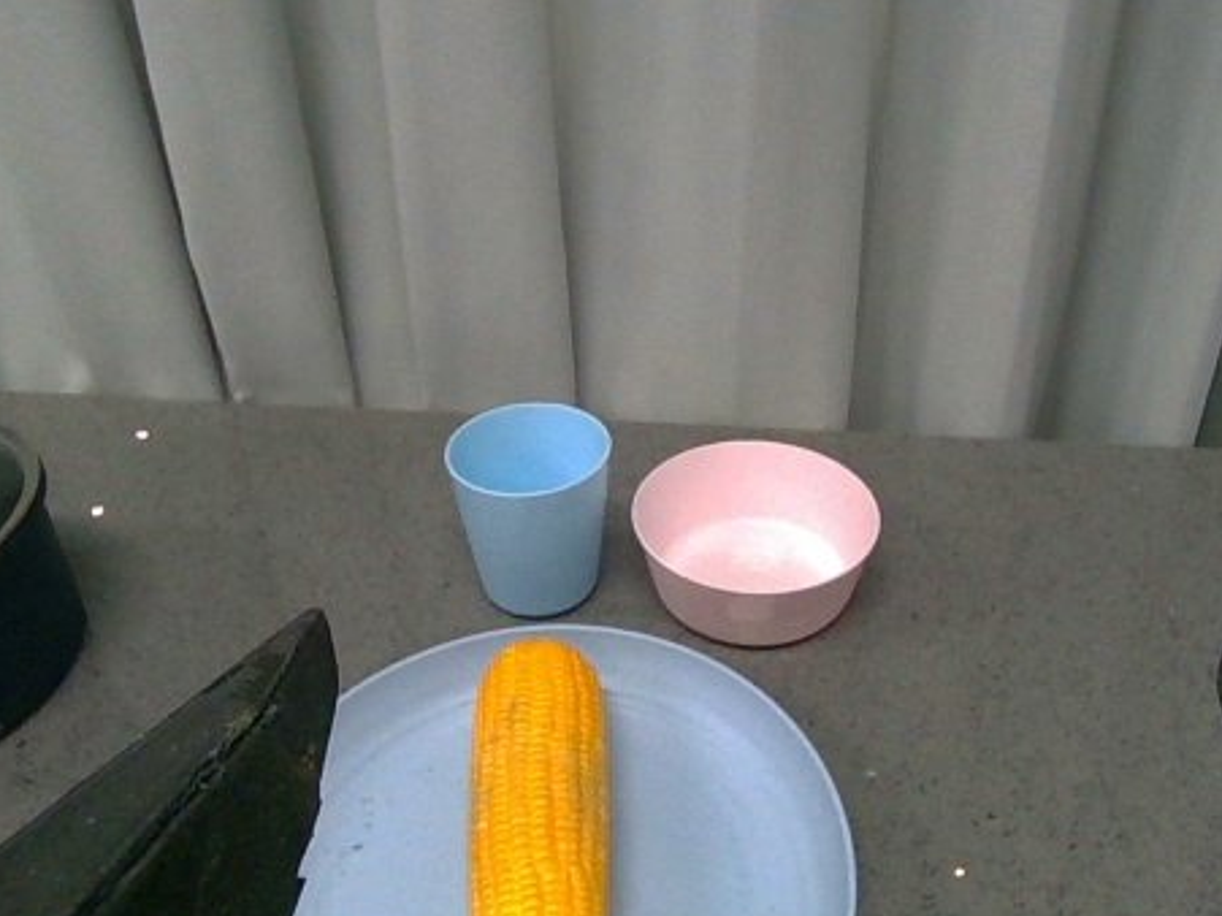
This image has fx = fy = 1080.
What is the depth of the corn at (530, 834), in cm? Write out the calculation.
Real span ≈ 4.8 cm
Edge pixels: (470, 834), (608, 834)
Apparent span = 608 − 470 = 138 px
Depth = focal length × real span / apparent span = 1080 × 4.8 / 138 = 37.6 cm
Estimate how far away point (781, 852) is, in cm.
40.0
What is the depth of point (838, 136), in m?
0.587
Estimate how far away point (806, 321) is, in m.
0.641
